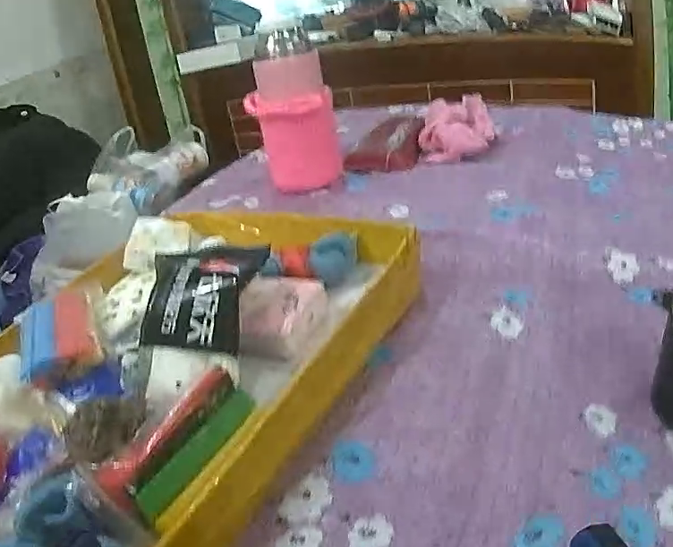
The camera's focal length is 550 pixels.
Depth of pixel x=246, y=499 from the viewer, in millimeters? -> Roughly 210 mm.
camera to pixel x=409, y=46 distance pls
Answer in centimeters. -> Roughly 118 cm.
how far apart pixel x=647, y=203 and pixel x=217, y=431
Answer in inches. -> Roughly 16 in.
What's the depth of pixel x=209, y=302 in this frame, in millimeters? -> Roughly 291 mm.
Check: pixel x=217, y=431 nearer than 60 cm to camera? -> Yes.
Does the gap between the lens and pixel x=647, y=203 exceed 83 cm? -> No.
